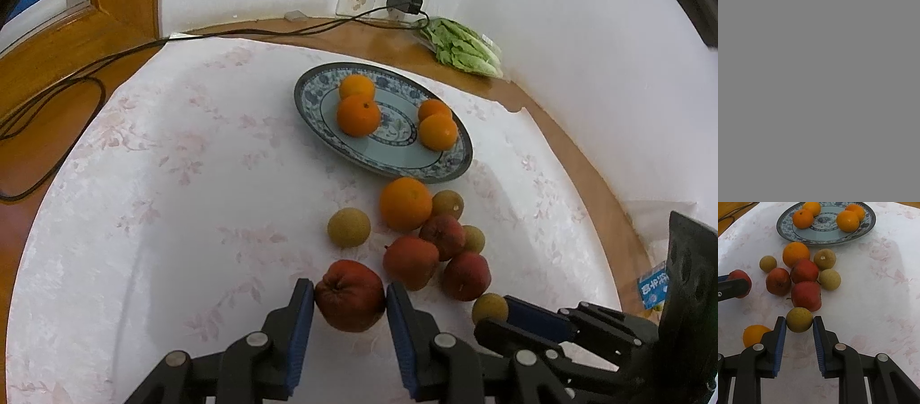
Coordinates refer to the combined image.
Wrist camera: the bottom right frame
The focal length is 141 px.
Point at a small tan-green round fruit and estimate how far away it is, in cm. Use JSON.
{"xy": [799, 320], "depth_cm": 11.5}
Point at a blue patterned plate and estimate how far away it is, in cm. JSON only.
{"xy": [826, 238], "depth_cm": 20.4}
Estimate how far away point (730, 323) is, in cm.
16.6
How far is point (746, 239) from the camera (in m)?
0.270
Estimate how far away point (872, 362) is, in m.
0.065
